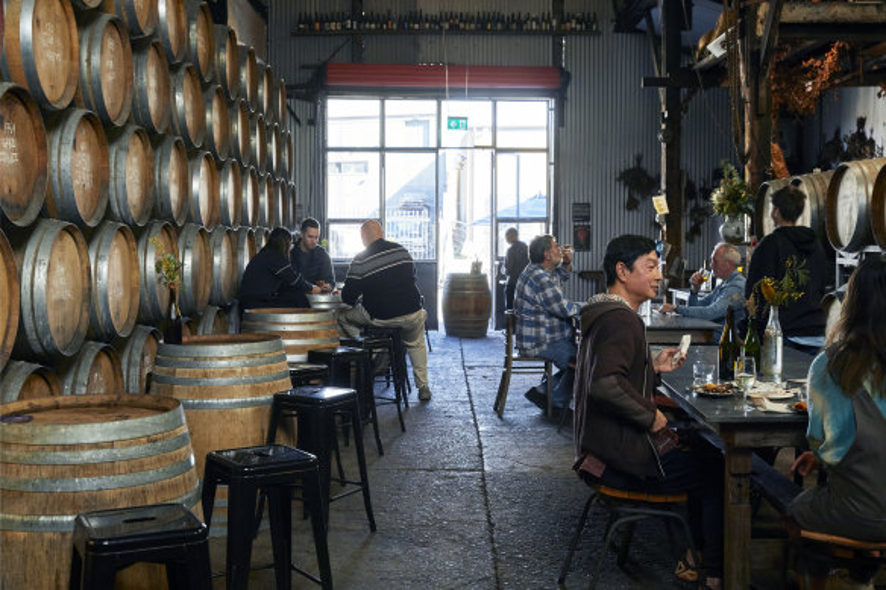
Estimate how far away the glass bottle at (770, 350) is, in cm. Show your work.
Opposite edges: (773, 306), (771, 383)
Physical size ≈ 31.5 cm
Apparent size = √((773 - 771)² + (383 - 306)²) = 77 px
Focal length ≈ 960 px
Distance = focal length × physical size / apparent size = 960 × 31.5 / 77 = 392.7 cm
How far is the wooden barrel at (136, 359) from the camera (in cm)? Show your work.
Opposite edges: (144, 325), (126, 392)
Physical size ≈ 36.8 cm
Apparent size = √((144 - 126)² + (392 - 325)²) = 69 px
Distance = focal length × physical size / apparent size = 960 × 36.8 / 69 = 512.0 cm
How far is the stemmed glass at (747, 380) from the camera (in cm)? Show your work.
Opposite edges: (745, 355), (745, 401)
Physical size ≈ 17.9 cm
Apparent size = 401 - 355 = 46 px
Distance = focal length × physical size / apparent size = 960 × 17.9 / 46 = 373.6 cm
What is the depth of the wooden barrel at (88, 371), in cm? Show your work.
Opposite edges: (60, 378), (123, 378)
Physical size ≈ 29.8 cm
Apparent size = 123 - 60 = 63 px
Distance = focal length × physical size / apparent size = 960 × 29.8 / 63 = 454.1 cm
